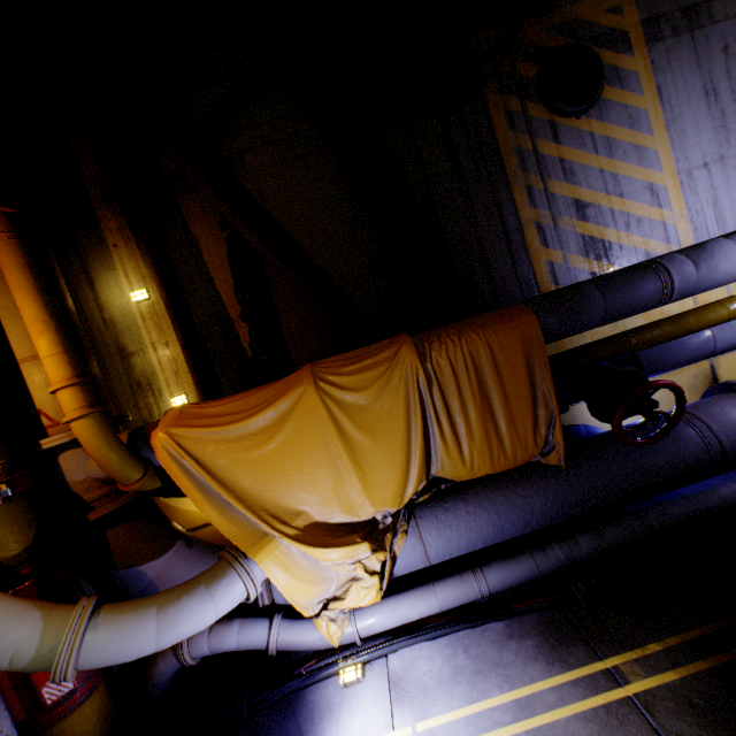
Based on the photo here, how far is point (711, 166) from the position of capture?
4660 millimetres

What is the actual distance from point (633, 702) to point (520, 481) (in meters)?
1.73

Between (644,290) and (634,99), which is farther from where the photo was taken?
(634,99)

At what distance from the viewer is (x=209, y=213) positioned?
449 cm

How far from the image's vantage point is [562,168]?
4602 mm

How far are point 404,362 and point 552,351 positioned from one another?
2.45m

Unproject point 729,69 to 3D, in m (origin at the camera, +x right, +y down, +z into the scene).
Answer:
(4.50, -3.71, 4.58)

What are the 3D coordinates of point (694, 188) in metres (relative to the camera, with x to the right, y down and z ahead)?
(4.14, -2.29, 4.68)

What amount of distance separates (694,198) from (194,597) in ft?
22.8

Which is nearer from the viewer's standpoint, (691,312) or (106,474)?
(106,474)

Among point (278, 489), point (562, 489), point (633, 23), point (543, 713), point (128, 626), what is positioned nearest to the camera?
point (543, 713)

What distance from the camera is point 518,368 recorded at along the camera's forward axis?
3510mm

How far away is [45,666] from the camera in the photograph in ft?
7.48

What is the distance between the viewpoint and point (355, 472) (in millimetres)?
3424

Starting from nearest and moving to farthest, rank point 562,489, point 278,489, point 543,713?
point 543,713 < point 278,489 < point 562,489

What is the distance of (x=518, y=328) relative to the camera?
3471 mm

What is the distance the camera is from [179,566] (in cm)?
362

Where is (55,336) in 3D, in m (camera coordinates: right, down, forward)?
(-2.55, -0.26, 3.01)

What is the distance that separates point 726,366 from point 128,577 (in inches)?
292

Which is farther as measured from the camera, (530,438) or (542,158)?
(542,158)

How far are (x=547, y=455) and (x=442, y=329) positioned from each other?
1643 millimetres

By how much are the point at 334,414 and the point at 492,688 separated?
2316 millimetres

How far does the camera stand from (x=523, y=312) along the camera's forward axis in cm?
351
